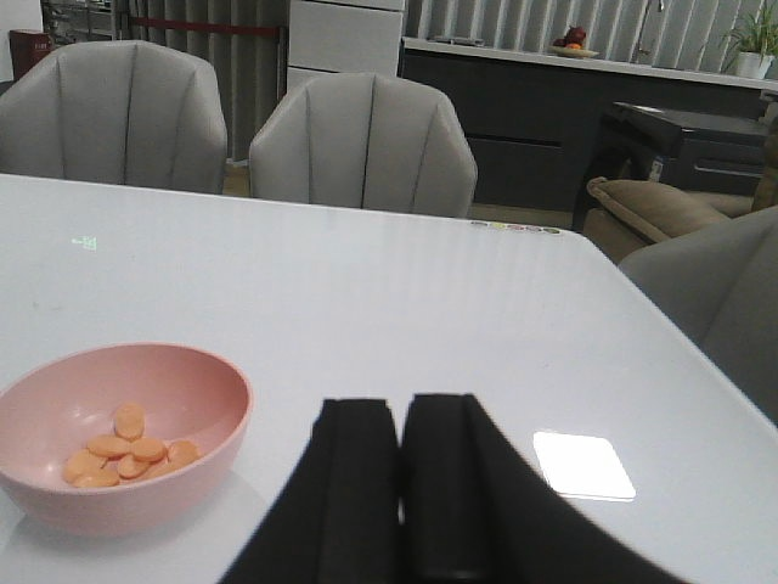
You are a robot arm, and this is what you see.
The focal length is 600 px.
Input: Looking at the gripper, is the bowl at pixel column 196, row 398 off to its left or its right?
Output: left
Input: How far forward, along the gripper's axis, is the bowl at pixel column 196, row 398 from the tips of the jaws? I need it in m.
Output: 0.242 m
